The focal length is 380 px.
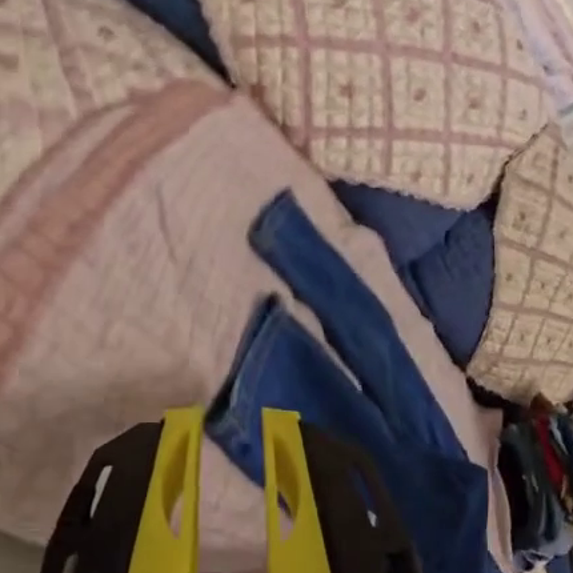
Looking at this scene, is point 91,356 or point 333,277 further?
point 333,277

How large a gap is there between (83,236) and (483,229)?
3.326 ft

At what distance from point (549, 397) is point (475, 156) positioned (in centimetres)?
105.1

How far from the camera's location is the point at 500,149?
2.868 ft

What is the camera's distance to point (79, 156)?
0.929ft

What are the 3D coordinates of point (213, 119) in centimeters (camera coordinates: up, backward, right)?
(24.6, -53.1, -9.5)

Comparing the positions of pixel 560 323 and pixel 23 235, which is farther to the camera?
pixel 560 323

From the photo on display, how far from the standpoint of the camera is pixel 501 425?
1134 mm

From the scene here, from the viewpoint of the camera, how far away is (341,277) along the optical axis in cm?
51.1

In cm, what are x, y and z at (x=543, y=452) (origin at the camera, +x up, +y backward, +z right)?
(-44.5, -96.9, 83.7)

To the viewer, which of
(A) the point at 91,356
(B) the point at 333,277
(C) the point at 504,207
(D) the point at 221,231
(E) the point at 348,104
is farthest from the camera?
(C) the point at 504,207

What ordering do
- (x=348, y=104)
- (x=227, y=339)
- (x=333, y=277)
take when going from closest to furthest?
(x=227, y=339), (x=333, y=277), (x=348, y=104)

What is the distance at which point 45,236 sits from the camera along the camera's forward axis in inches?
8.66

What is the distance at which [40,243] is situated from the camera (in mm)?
214

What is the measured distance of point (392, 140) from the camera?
76.8 cm

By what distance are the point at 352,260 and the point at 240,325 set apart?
1.315 ft

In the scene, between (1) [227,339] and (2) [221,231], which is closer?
(1) [227,339]

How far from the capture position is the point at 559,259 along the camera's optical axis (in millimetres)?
1030

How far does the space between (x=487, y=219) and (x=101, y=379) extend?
105.6 cm

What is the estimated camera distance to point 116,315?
23.3 cm

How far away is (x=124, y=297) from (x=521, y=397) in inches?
56.08

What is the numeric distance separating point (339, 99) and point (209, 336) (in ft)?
1.979

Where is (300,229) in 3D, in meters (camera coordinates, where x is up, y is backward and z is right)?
(0.074, -0.497, 0.019)
